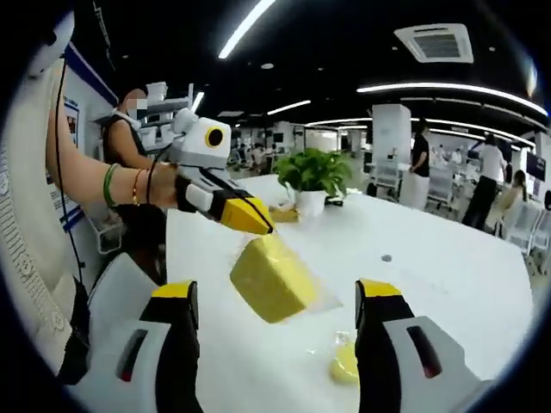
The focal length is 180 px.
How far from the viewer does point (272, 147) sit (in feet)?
19.430

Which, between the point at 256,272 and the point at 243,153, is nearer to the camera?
the point at 256,272

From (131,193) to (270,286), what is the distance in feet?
0.834

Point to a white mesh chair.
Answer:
(112,292)

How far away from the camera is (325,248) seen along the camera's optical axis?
0.586 metres

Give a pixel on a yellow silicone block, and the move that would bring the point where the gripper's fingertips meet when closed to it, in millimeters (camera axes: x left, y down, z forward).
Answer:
(271, 276), offset (16, 13, 33)

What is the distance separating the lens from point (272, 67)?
2943mm

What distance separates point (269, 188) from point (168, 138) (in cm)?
166.4

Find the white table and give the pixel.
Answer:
(448, 275)

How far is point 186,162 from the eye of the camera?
204 mm

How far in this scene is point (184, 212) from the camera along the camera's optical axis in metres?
0.995

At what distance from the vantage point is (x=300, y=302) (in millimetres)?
144

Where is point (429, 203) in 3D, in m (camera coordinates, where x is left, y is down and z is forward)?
(-2.619, -0.010, 2.307)

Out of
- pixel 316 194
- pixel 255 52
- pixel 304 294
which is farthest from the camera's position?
pixel 255 52

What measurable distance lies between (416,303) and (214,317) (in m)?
0.471

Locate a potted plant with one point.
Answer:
(314,176)

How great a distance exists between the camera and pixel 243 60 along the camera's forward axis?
261.0 centimetres

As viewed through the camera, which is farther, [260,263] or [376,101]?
[376,101]

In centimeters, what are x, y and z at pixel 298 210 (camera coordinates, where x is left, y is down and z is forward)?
(-10.1, 2.9, 84.0)

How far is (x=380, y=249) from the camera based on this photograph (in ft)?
1.760

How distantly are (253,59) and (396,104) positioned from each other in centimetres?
408.8
